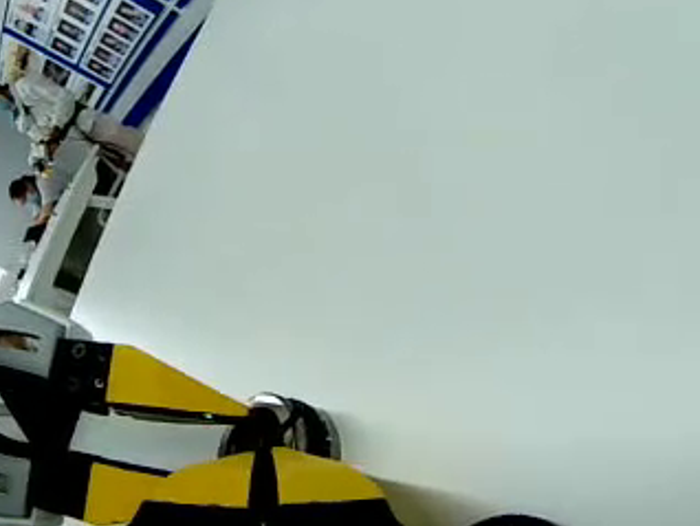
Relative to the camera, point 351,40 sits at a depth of 25 cm.
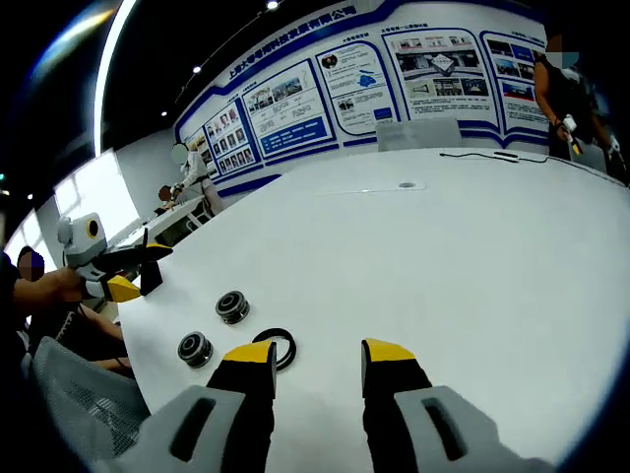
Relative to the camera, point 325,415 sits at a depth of 11 cm.
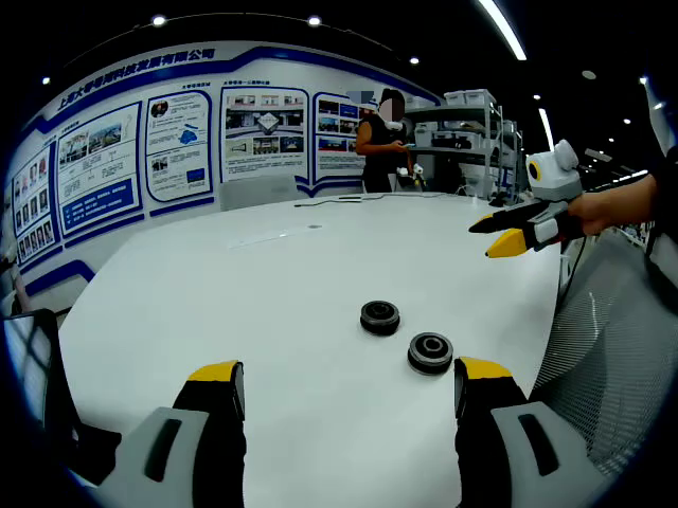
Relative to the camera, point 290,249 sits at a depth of 47 cm.
